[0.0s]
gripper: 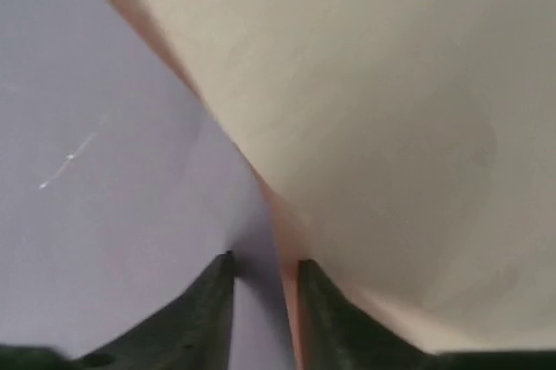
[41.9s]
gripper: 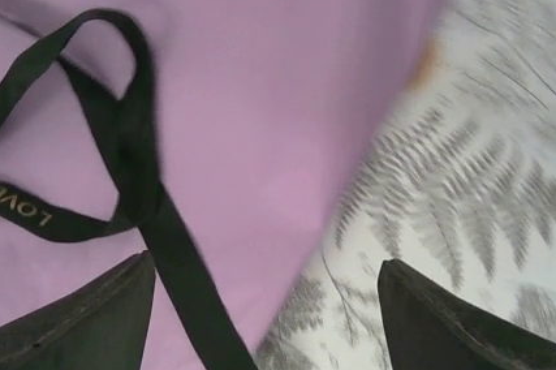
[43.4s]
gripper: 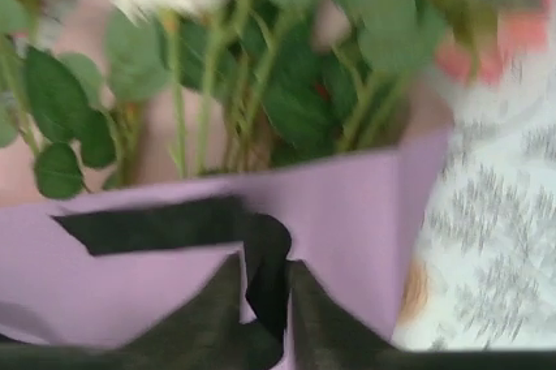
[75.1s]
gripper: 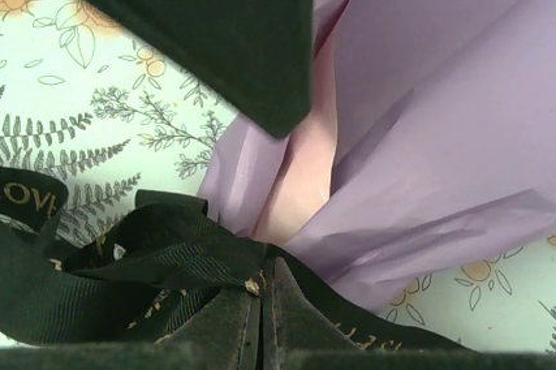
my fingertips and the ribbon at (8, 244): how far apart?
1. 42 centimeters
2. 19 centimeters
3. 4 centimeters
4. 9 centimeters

4.

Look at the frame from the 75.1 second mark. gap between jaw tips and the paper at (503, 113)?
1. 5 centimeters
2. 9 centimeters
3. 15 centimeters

2.

